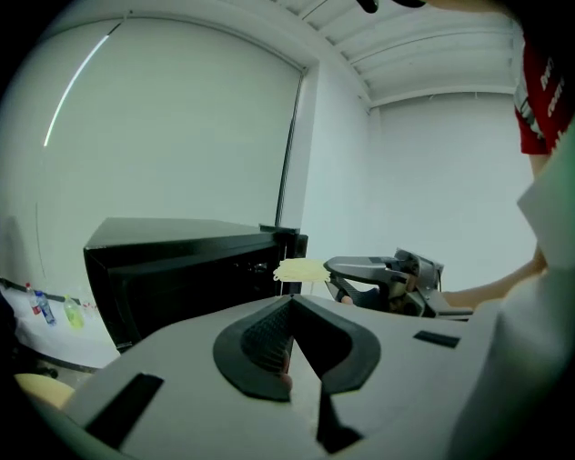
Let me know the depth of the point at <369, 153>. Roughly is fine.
approximately 140 cm
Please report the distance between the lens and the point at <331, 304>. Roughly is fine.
approximately 9 cm
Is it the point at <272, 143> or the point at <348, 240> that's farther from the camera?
the point at <348, 240>
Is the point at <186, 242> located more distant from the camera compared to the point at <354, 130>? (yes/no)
no
